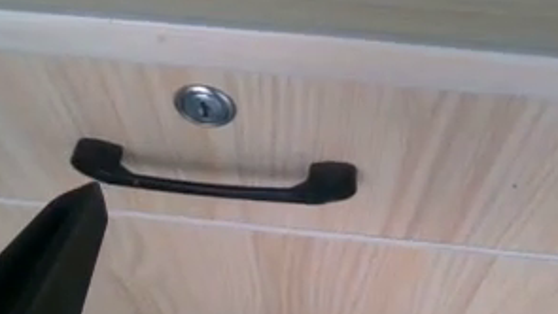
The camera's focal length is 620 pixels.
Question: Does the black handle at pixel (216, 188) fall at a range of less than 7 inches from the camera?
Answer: No.

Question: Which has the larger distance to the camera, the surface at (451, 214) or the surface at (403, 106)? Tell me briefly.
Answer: Probably the surface at (451, 214).

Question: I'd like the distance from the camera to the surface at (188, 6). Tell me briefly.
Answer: It's roughly 8.8 inches from the lens.

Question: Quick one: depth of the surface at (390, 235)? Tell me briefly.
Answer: Depth: 12.5 inches.

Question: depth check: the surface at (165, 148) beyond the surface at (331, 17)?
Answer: Yes.

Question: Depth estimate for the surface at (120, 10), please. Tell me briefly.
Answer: It's roughly 8.8 inches from the lens.

